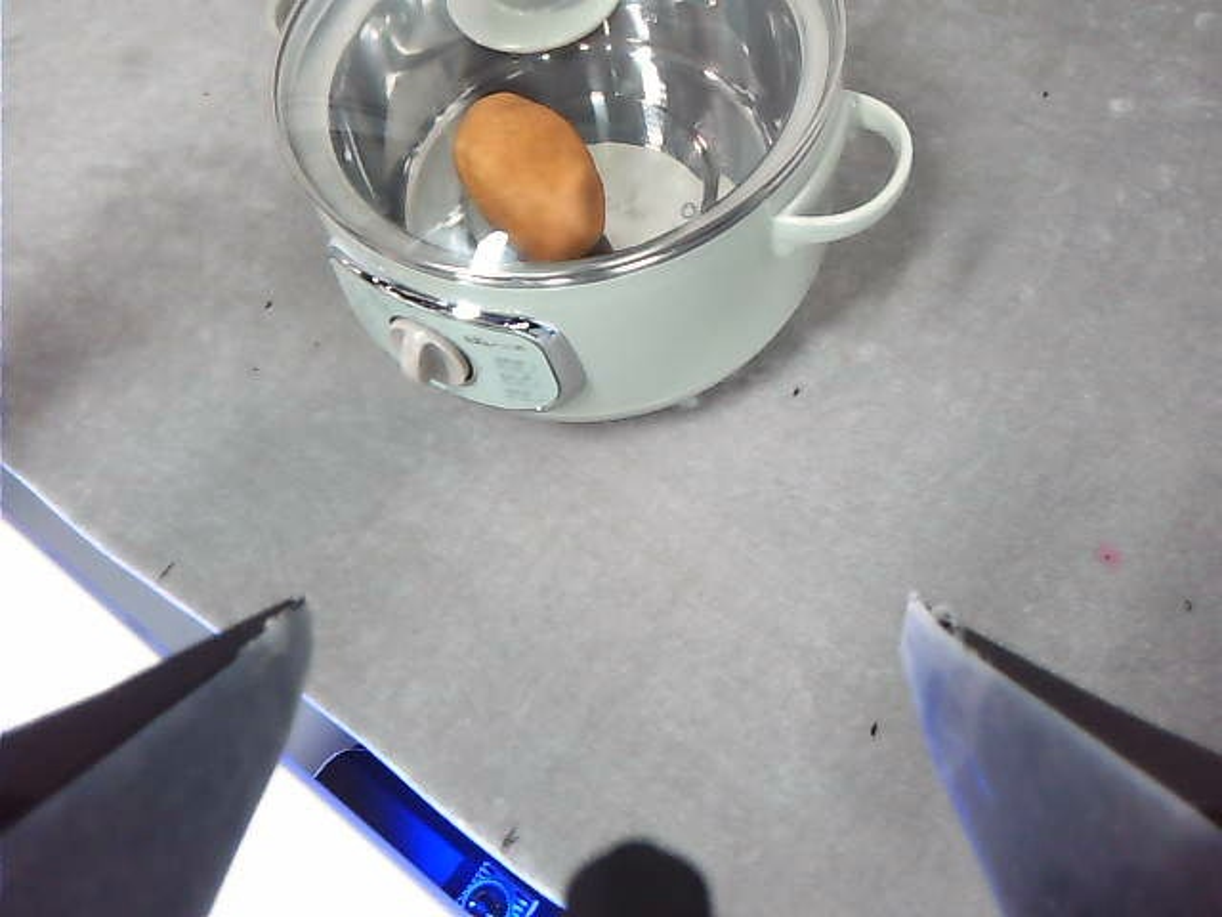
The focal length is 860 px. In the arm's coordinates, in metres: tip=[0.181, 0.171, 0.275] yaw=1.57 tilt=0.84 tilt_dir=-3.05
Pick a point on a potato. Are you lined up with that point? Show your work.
Potato: at (524, 163)
Where the gripper would land if lowered straight down: (677, 791)
Offset right in the image ≈ -0.060 m
Offset up in the image ≈ 0.242 m
Image right, in the arm's axes = (cos(yaw), sin(yaw)) = (cos(1.57), sin(1.57)) = (0.001, 1.000)
Image up, in the arm's axes = (-sin(yaw), cos(yaw)) = (-1.000, 0.001)
Move = offset right · image right + offset up · image up = -0.060 · (0.001, 1.000) + 0.242 · (-1.000, 0.001) = (-0.242, -0.060) m
Goal = tip + move = (0.181, 0.171) + (-0.242, -0.060) = (-0.061, 0.111) m
Length of the move = √((-0.242)² + (-0.060)²) = 0.249 m
Lined up (within 0.02 m)? 0.249 ≥ 0.02, so no
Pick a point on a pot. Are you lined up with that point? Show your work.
Pot: at (711, 109)
Where the gripper would land if lowered straight down: (677, 791)
Offset right in the image ≈ 0.024 m
Offset up in the image ≈ 0.330 m
Image right, in the arm's axes = (cos(yaw), sin(yaw)) = (cos(1.57), sin(1.57)) = (0.001, 1.000)
Image up, in the arm's axes = (-sin(yaw), cos(yaw)) = (-1.000, 0.001)
Move = offset right · image right + offset up · image up = 0.024 · (0.001, 1.000) + 0.330 · (-1.000, 0.001) = (-0.330, 0.024) m
Goal = tip + move = (0.181, 0.171) + (-0.330, 0.024) = (-0.149, 0.195) m
Length of the move = √((-0.330)² + 0.024²) = 0.331 m
Lined up (within 0.02 m)? 0.331 ≥ 0.02, so no
